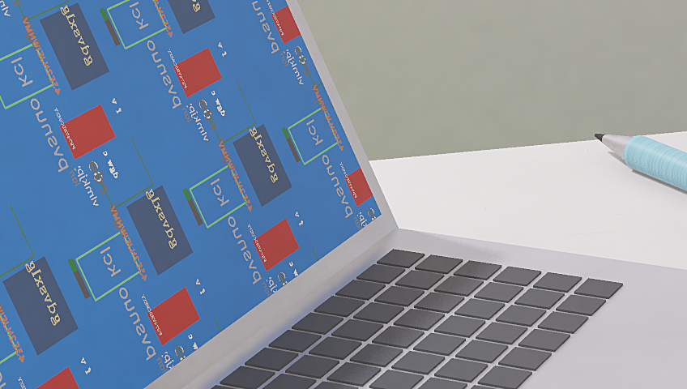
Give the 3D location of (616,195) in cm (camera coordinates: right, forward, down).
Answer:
(13.3, 107.3, 0.1)

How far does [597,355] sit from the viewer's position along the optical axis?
0.875 meters

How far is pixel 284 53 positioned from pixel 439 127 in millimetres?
2612

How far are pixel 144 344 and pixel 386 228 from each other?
0.187 meters

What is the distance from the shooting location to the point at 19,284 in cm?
81.1

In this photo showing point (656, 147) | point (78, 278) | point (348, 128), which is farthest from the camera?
point (656, 147)

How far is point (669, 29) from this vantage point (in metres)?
3.376

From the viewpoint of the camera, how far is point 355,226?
3.252 ft

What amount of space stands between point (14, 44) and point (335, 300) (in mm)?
187

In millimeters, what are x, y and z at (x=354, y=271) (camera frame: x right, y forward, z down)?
(5, 971, 34)

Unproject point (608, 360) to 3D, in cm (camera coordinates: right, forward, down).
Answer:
(10.5, 87.0, 6.6)

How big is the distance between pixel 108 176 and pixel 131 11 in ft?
0.259

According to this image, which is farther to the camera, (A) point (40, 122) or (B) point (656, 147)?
(B) point (656, 147)

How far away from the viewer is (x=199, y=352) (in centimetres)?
88.3

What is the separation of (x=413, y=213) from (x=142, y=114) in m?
0.212

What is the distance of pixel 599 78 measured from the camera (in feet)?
11.317

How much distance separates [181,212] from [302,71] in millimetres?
123

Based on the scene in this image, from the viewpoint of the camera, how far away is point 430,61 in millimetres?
3554

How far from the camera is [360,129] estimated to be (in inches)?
143.59

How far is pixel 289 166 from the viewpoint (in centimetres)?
96.4

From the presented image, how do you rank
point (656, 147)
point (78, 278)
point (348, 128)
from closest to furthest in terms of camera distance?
point (78, 278) → point (348, 128) → point (656, 147)
